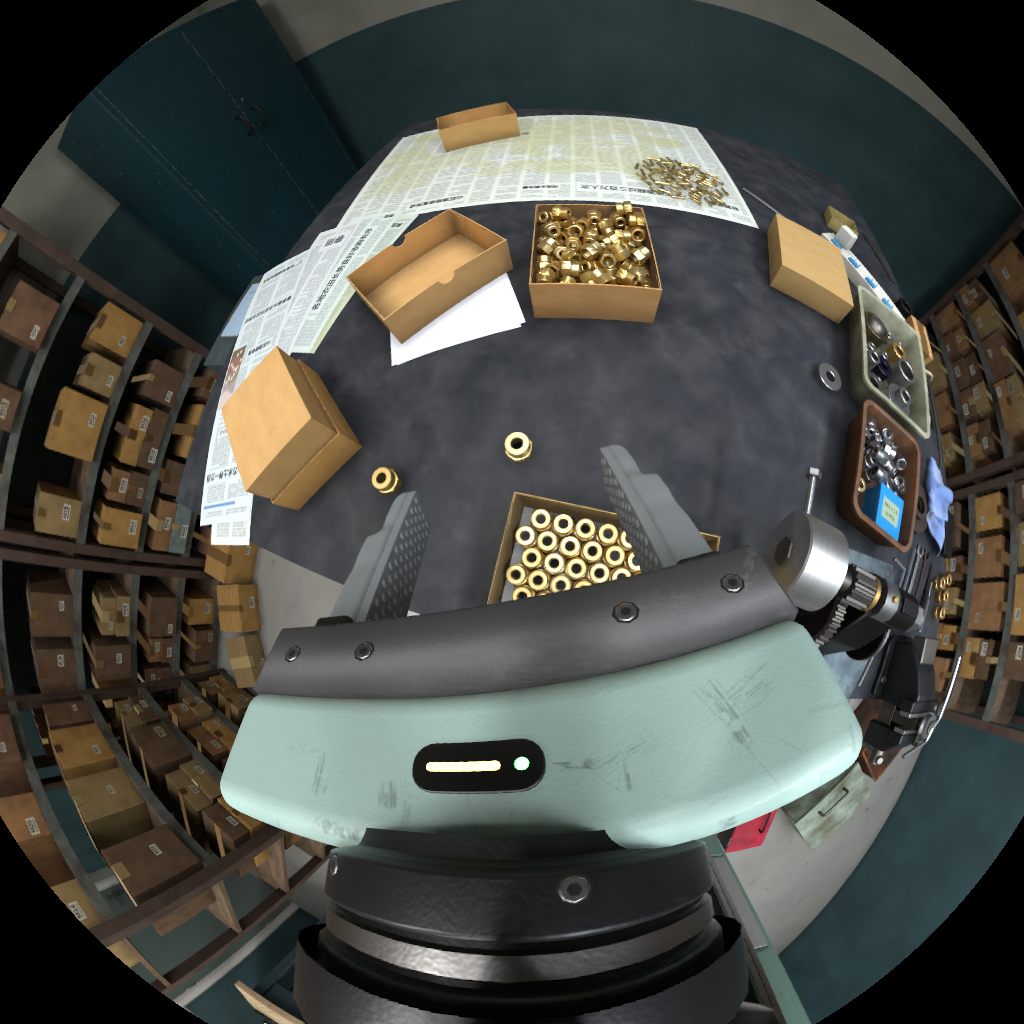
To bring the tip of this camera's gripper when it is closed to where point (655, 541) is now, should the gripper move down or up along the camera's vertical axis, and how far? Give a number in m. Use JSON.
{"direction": "down", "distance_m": 0.018}

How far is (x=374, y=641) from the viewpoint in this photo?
0.066 metres

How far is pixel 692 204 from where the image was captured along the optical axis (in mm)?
404

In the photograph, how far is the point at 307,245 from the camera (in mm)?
530

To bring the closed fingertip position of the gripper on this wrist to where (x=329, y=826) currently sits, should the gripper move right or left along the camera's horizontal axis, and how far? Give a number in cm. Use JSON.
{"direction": "left", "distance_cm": 2.6}

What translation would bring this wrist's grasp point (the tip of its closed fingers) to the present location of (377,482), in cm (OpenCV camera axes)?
(-14.5, -2.2, 21.7)

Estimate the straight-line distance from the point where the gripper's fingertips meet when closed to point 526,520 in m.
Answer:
0.187

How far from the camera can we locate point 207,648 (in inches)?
46.23

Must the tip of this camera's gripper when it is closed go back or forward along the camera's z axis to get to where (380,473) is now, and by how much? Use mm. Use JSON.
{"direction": "forward", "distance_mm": 220}

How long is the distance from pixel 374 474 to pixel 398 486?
0.030 metres

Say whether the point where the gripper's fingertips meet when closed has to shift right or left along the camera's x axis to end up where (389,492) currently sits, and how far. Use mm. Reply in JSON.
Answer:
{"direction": "left", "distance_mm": 135}

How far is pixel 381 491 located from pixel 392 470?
0.026 meters

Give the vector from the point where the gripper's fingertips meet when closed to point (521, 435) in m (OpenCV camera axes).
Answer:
(0.010, -0.066, 0.200)

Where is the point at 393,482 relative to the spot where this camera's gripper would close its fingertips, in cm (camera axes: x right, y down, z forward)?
(-12.8, -2.2, 22.2)

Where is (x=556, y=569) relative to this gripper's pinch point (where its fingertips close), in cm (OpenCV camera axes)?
(3.9, 6.0, 15.3)

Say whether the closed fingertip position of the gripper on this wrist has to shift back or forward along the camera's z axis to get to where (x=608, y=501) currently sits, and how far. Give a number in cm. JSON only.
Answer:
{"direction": "forward", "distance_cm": 19.9}

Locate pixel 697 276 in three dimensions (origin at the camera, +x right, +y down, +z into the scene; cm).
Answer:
(25.9, -32.9, 37.9)

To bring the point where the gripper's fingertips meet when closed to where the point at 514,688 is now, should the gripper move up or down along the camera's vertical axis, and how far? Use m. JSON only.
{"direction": "down", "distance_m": 0.038}

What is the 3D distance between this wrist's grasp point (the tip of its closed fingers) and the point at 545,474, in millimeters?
219

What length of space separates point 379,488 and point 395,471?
0.097 ft
